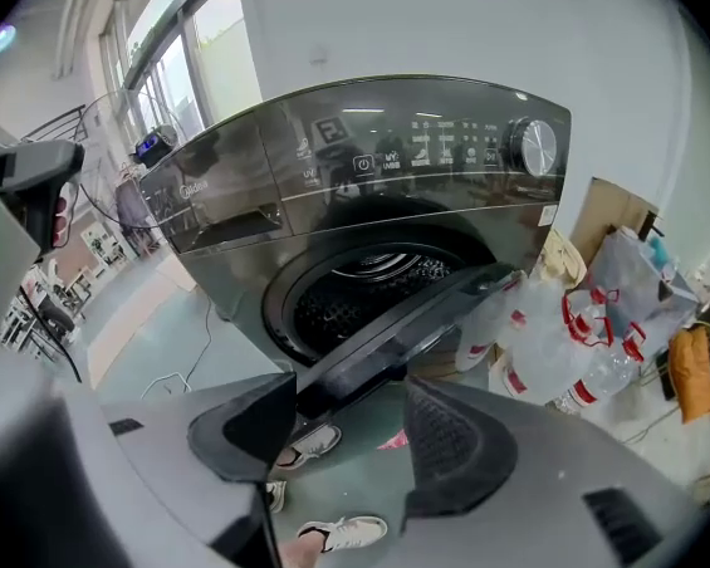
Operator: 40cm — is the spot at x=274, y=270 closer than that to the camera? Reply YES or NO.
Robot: YES
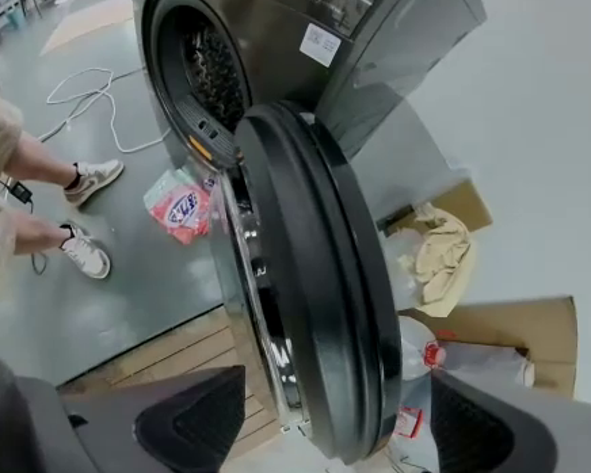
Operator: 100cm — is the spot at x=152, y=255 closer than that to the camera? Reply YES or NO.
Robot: YES
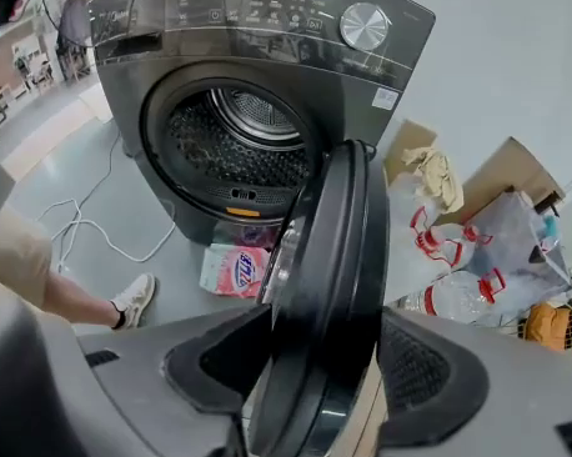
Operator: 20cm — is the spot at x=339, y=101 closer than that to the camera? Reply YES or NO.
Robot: NO
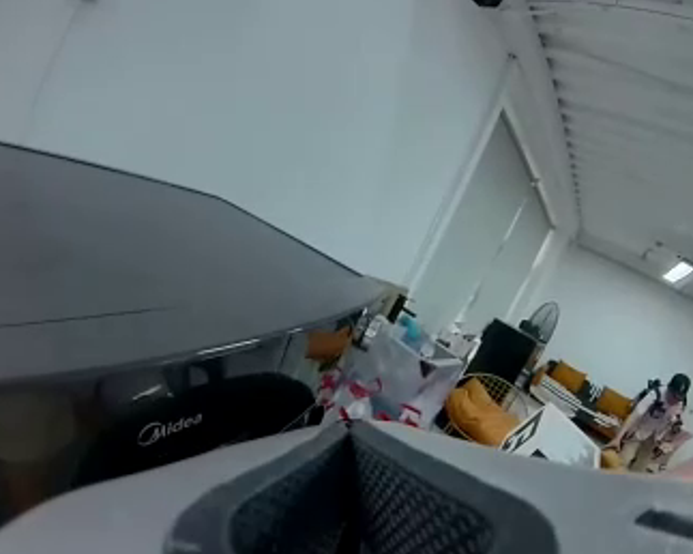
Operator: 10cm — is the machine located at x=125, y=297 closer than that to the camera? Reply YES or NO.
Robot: NO
